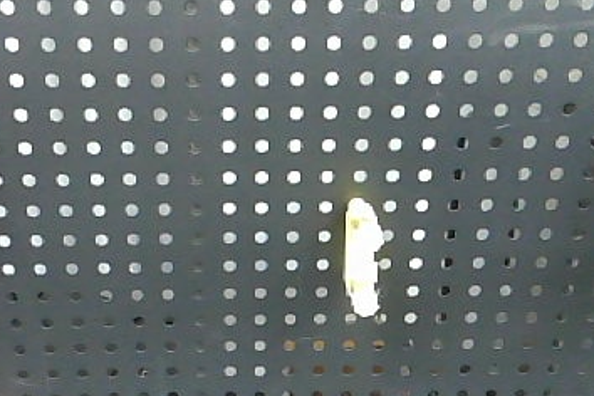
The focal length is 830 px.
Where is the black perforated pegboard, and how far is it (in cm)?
(89, 272), 41.6 cm
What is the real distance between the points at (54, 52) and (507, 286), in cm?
25.0
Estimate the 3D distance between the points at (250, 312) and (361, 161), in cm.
9.7
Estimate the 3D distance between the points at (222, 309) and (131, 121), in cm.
10.8
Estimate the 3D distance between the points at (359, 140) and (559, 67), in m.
0.096
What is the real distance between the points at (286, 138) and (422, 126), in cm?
6.4
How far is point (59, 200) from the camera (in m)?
0.396
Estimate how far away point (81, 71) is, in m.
0.371
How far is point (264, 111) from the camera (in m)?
0.383
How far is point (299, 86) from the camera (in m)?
0.377
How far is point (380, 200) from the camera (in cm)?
40.2
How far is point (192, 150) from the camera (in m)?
0.391
